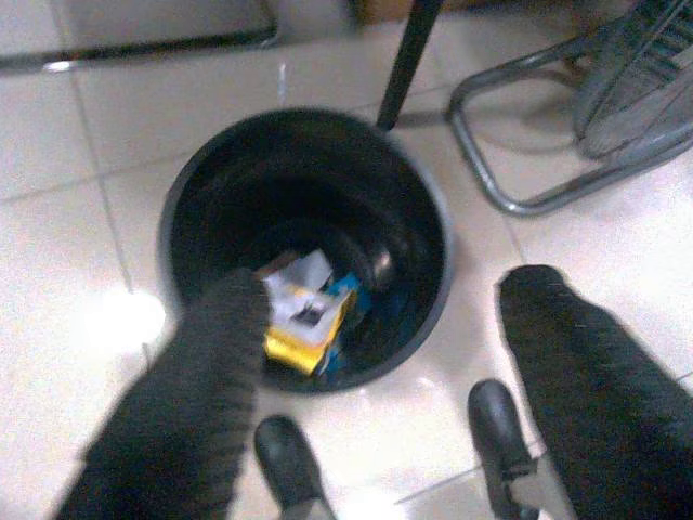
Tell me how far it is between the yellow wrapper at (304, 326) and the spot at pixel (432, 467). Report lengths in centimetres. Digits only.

28.5

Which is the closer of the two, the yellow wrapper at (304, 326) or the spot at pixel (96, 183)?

yellow wrapper at (304, 326)

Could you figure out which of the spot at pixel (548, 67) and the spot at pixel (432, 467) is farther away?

spot at pixel (548, 67)

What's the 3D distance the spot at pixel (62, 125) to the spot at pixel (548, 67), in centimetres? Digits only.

76.8

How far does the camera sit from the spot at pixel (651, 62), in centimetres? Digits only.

37.0

